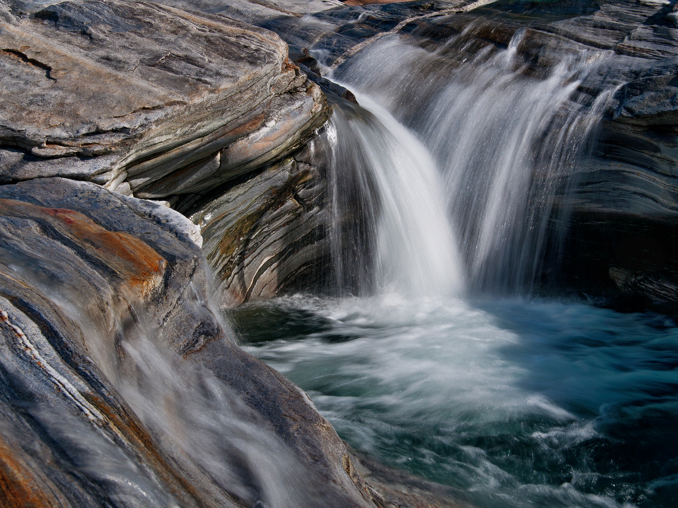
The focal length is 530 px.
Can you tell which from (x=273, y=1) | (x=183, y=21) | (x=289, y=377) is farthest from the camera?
(x=273, y=1)

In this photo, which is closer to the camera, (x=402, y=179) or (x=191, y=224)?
(x=191, y=224)

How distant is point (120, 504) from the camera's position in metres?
1.53

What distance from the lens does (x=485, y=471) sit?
323 centimetres

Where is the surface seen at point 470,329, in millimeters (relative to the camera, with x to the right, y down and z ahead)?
(1316, 757, 5258)

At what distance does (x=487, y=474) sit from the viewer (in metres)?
3.21

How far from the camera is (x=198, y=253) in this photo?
3.08 m

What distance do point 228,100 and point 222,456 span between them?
3277mm

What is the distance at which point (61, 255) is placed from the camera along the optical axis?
255 cm

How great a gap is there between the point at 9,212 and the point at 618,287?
5833mm

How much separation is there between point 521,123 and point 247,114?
132 inches

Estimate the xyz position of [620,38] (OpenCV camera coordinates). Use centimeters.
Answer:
(362, -277, 668)

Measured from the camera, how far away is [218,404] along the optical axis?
2452mm

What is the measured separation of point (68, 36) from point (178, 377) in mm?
3855

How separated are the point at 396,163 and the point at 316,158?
3.62ft

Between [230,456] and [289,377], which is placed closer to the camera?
[230,456]

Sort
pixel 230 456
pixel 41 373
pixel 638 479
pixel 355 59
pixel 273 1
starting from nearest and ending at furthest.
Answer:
1. pixel 41 373
2. pixel 230 456
3. pixel 638 479
4. pixel 355 59
5. pixel 273 1

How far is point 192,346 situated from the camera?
271 centimetres

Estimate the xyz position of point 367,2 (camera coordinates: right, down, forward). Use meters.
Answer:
(0.70, -6.21, 13.01)

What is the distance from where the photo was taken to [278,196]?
18.0 ft

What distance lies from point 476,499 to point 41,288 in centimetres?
247

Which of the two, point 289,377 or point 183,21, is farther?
point 183,21

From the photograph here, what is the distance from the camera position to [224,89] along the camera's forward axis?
14.8 feet
